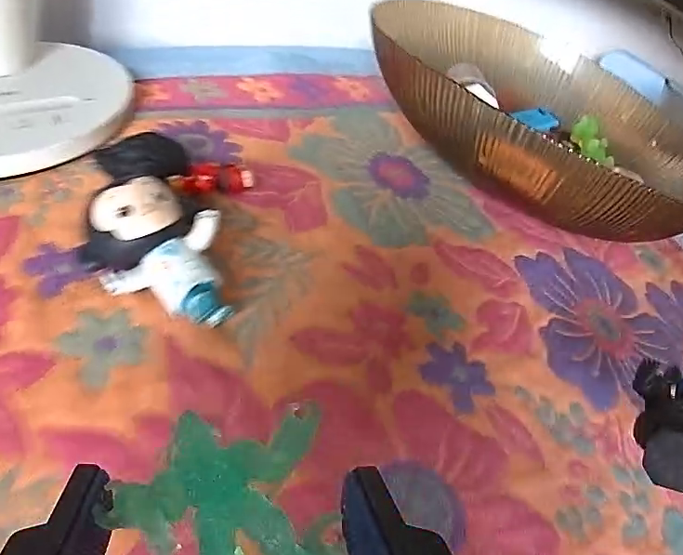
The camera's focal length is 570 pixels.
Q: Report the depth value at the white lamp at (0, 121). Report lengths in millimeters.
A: Roughly 250 millimeters.
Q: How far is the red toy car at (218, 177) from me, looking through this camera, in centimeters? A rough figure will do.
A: Estimated at 26 centimeters.
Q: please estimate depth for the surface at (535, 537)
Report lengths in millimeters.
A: Depth: 176 millimeters.
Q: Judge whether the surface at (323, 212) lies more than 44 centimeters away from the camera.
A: no
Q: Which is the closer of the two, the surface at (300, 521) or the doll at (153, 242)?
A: The surface at (300, 521), by the look of it.
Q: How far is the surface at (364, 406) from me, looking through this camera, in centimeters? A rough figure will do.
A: It's roughly 20 centimeters from the lens.
